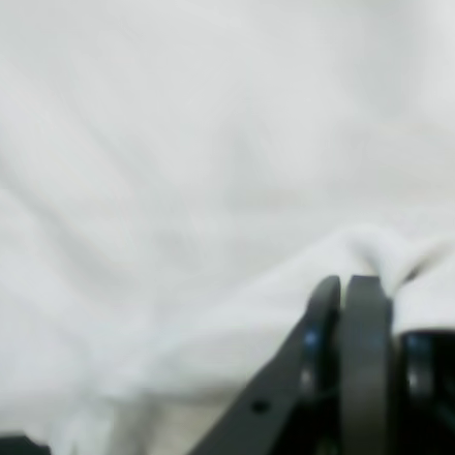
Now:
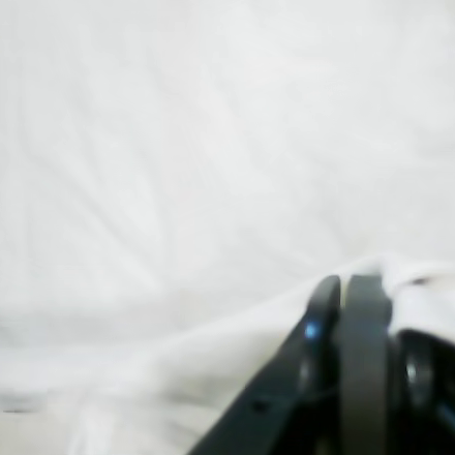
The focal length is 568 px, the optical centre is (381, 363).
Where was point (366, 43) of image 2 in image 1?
out of view
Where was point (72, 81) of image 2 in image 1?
out of view
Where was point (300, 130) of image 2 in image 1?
out of view
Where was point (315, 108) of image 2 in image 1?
out of view
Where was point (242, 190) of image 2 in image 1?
out of view
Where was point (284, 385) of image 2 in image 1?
on the gripper
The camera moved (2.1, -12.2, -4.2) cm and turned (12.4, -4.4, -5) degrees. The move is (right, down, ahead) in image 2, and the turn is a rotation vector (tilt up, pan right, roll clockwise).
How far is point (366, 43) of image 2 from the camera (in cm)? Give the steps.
Match in image 1: out of view, so can't triangulate
Estimated depth ~ 19.2 cm
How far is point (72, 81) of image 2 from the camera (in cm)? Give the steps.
Match in image 1: out of view, so can't triangulate
Estimated depth ~ 23.6 cm
